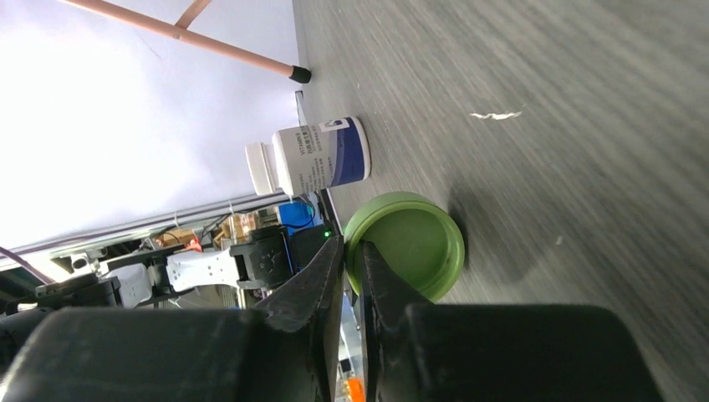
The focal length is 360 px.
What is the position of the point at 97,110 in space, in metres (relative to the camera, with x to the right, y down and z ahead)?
(-0.431, -0.153, 0.595)

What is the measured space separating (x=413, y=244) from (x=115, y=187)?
30.51 inches

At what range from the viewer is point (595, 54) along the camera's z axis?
73 mm

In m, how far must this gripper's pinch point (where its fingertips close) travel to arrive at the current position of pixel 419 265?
0.033

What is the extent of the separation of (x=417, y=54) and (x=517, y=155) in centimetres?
7.1

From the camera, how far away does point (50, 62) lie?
52.1 cm

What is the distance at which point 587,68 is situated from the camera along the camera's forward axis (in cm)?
7.6

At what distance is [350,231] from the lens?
0.144 meters

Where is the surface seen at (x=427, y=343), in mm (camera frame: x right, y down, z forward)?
(7, 14, 36)

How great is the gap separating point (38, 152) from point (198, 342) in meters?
0.805

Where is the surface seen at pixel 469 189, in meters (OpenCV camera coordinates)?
(0.043, -0.005, 0.137)

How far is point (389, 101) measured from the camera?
0.658ft

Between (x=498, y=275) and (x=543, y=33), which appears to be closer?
(x=543, y=33)

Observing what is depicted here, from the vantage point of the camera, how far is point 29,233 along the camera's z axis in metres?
0.752

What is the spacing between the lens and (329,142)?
0.260 meters

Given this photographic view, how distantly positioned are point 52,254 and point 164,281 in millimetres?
379

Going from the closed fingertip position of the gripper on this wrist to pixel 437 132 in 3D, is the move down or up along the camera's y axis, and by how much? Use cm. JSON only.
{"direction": "up", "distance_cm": 4.6}

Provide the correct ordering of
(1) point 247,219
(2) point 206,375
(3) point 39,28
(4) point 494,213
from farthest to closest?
(1) point 247,219, (3) point 39,28, (4) point 494,213, (2) point 206,375

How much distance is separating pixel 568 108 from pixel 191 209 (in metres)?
0.888

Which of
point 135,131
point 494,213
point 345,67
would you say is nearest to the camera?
point 494,213

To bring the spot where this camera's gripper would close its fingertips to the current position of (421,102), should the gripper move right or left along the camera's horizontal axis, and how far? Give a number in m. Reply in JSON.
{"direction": "right", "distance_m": 0.032}

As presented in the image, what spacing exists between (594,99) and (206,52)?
0.613 m

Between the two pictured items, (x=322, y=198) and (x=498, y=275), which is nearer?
(x=498, y=275)

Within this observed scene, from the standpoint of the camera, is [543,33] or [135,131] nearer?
[543,33]

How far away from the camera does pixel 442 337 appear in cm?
3.5

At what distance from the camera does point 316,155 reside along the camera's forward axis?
0.845ft

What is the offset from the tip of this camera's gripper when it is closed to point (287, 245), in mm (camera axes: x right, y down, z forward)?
(-98, 46, 378)
